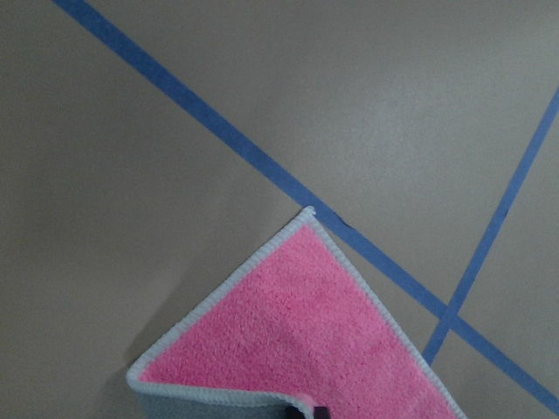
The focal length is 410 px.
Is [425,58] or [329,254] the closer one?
[329,254]

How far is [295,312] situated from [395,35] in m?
0.179

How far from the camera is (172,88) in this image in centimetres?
20.4

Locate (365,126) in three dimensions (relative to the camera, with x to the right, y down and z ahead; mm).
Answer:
(51, -51, 242)

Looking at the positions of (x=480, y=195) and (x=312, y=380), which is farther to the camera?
(x=480, y=195)

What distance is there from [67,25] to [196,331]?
15.8 cm

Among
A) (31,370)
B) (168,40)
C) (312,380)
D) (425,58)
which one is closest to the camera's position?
(31,370)

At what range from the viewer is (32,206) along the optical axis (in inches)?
7.15

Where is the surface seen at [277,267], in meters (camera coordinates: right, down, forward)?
(-0.001, 0.031, 0.221)

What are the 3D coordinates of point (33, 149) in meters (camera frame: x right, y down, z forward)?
(-0.111, -0.028, 0.182)

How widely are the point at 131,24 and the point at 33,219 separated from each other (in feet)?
0.339

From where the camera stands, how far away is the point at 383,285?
245 millimetres

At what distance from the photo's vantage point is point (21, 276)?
0.180 meters

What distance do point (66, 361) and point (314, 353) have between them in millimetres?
125

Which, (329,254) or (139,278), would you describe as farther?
(329,254)

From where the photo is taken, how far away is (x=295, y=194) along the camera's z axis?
0.741ft

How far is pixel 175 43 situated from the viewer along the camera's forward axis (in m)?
0.204

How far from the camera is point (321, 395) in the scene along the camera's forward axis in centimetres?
22.7

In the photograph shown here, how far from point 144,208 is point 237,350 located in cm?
8.7

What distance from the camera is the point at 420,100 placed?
0.256m

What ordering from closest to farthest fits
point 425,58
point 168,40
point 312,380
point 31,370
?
1. point 31,370
2. point 168,40
3. point 312,380
4. point 425,58

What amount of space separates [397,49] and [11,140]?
0.216m

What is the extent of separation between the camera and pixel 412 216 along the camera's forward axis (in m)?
0.253
